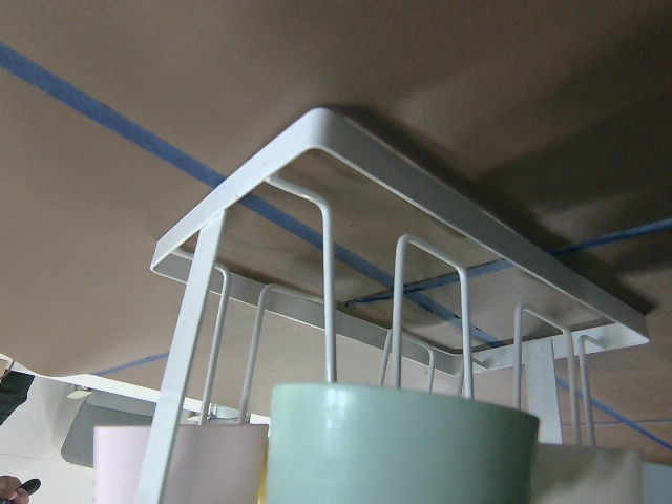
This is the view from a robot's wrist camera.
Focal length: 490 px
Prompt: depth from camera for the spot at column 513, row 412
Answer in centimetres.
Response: 11.7 centimetres

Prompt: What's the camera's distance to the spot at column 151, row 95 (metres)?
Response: 0.149 metres

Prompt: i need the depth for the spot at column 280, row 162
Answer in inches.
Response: 5.9 inches

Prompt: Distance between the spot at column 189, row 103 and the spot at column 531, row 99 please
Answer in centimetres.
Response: 10.2 centimetres

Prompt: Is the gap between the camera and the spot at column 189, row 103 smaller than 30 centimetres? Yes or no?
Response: yes

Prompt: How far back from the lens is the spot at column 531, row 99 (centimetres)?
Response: 14.0 centimetres

